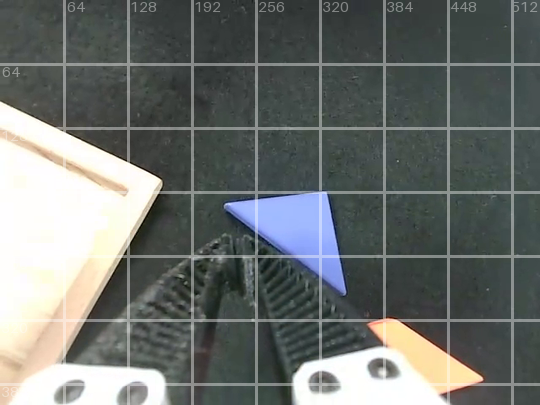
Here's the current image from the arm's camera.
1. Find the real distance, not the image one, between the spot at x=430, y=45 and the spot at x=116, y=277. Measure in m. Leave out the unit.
0.209
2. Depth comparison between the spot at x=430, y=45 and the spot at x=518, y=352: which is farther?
spot at x=430, y=45
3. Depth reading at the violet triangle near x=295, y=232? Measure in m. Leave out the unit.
0.171
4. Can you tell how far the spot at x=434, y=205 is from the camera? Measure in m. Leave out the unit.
0.197
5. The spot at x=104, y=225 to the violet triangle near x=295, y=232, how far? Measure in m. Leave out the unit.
0.082
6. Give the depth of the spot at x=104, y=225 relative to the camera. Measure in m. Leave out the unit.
0.162
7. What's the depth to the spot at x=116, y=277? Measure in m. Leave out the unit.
0.160
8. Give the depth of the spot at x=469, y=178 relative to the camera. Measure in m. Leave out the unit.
0.205
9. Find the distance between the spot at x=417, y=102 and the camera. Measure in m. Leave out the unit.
0.211
